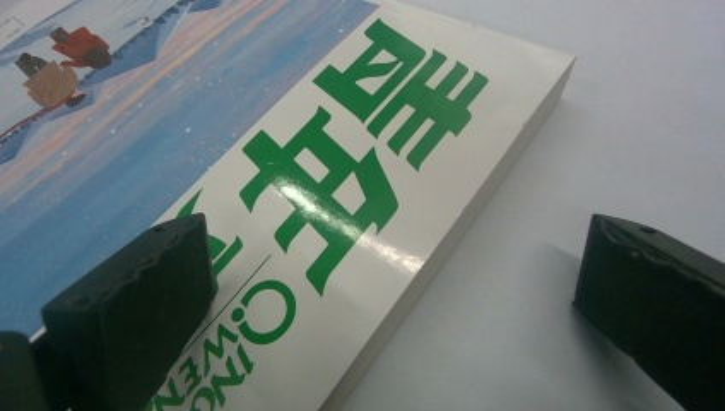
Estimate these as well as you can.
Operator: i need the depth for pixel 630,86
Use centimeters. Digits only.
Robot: 12.4
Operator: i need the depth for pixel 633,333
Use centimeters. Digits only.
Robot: 6.9
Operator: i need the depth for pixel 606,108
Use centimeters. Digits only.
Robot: 12.1
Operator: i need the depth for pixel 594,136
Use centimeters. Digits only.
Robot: 11.7
